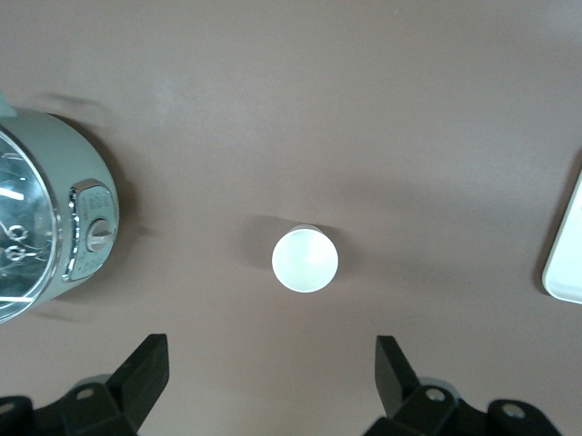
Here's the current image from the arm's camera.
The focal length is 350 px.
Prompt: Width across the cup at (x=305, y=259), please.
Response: Something like 7.6 centimetres.

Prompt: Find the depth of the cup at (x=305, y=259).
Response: Depth: 41.3 centimetres.

